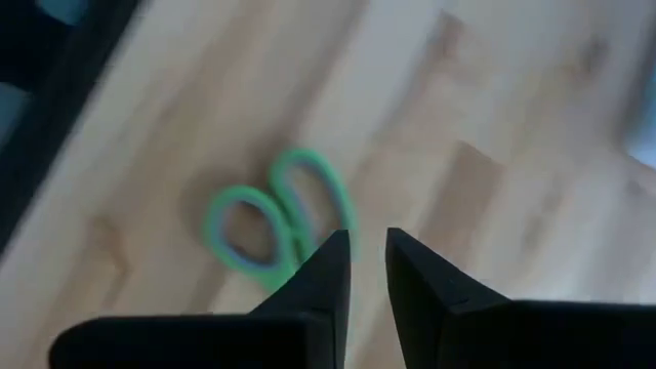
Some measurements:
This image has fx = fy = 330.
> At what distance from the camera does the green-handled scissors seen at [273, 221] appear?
Estimated at 16.7 cm.
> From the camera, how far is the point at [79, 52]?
About 14.8 cm.
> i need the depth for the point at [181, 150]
Depth: 16.2 cm.
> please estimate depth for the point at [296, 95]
Roughly 17.3 cm.
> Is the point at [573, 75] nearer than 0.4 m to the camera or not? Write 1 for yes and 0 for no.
1
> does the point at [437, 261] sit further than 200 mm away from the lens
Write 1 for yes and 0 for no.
0
